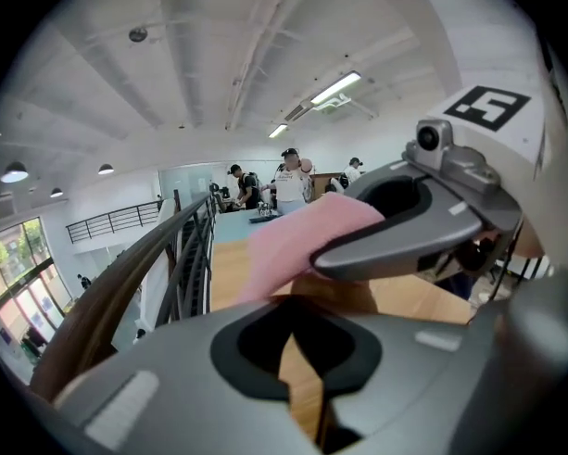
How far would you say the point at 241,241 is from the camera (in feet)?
3.337

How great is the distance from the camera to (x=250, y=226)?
1358 mm

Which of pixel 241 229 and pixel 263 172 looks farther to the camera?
pixel 263 172

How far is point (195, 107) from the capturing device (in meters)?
2.932

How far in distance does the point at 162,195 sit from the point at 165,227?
6.681 meters

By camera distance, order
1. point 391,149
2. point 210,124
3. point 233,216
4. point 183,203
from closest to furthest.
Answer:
point 233,216, point 391,149, point 210,124, point 183,203

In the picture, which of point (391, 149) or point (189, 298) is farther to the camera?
point (391, 149)

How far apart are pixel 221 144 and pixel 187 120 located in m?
1.514

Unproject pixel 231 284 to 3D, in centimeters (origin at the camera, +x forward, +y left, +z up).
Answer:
(57.4, 23.2, -25.3)

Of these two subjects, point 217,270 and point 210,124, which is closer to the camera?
point 217,270

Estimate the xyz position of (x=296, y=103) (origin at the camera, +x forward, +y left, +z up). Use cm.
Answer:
(308.3, -33.2, 341.5)

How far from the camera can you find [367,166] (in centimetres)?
321.9

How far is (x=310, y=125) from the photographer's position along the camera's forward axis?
441.4cm

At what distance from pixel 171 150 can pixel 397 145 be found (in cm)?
699.3

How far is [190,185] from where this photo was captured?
5.525 m

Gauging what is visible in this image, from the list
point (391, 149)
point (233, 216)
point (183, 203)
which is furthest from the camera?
point (183, 203)

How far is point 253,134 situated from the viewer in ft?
16.347

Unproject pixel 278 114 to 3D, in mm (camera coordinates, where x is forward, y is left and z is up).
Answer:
(3849, 206, 3705)

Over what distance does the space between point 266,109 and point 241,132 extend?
1.673 m

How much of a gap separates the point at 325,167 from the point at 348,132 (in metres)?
1.382

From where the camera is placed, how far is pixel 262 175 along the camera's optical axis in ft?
18.397

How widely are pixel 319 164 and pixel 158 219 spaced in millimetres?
5327

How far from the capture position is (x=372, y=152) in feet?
9.771
